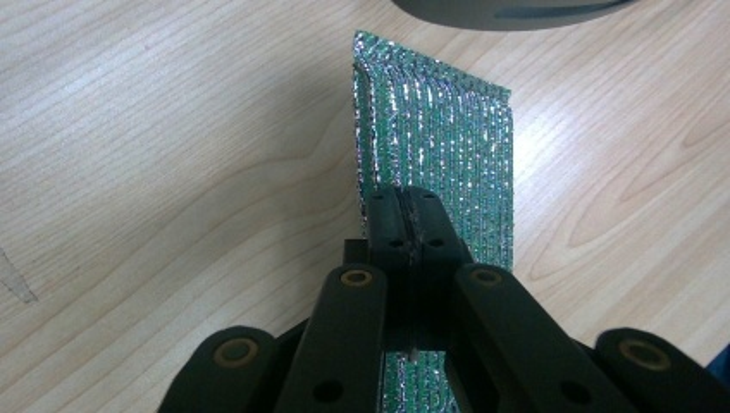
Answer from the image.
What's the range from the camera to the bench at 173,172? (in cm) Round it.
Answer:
Approximately 15 cm.
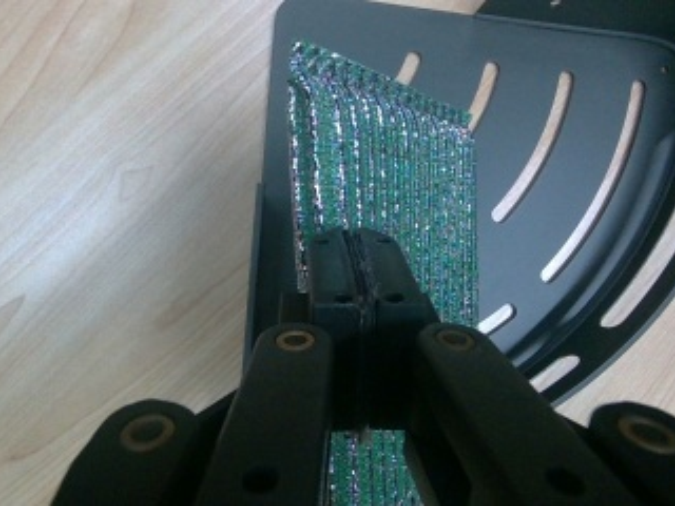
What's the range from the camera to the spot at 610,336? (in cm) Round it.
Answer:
Approximately 22 cm.
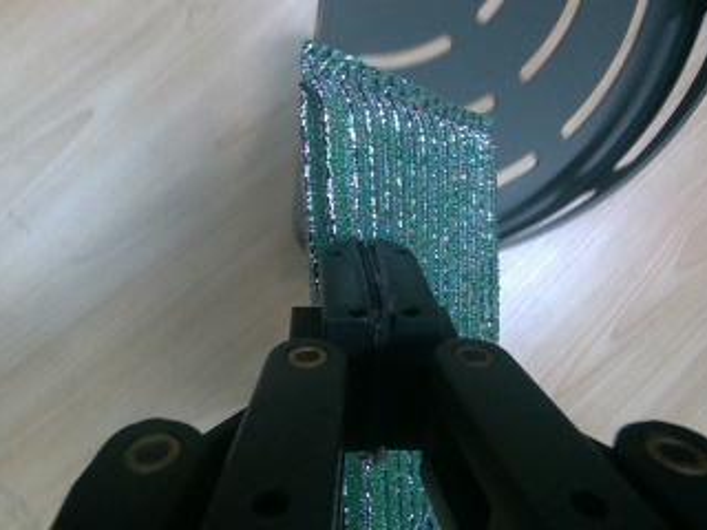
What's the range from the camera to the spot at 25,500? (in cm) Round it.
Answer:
Approximately 22 cm.
